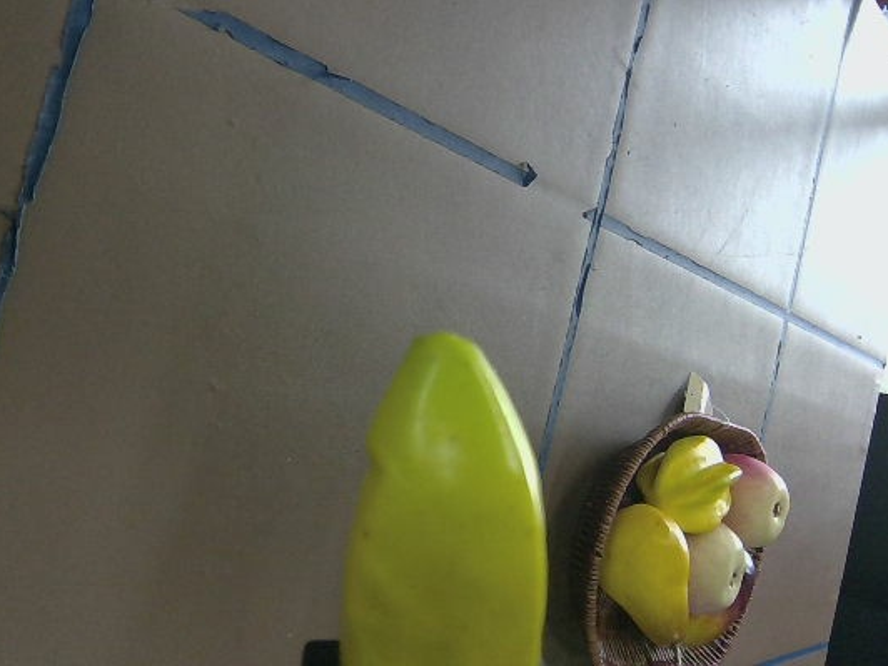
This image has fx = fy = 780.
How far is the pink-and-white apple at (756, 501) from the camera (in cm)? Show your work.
Real size: about 7.1 cm
Edge pixels: (756, 459), (756, 546)
Size in the image = 546 - 459 = 87 px
Distance from the camera = focal length * real size / size in the image = 780 * 7.1 / 87 = 63.7 cm
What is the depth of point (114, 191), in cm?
32.9
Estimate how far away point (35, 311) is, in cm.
31.3
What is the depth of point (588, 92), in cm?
55.0
